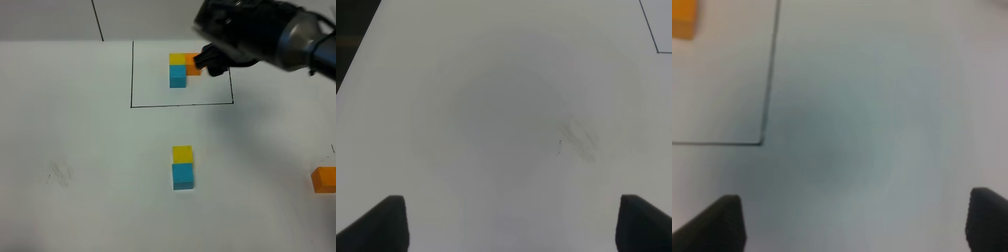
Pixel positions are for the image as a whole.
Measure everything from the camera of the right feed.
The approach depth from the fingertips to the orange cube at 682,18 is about 19.1 cm.
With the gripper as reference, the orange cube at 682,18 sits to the left.
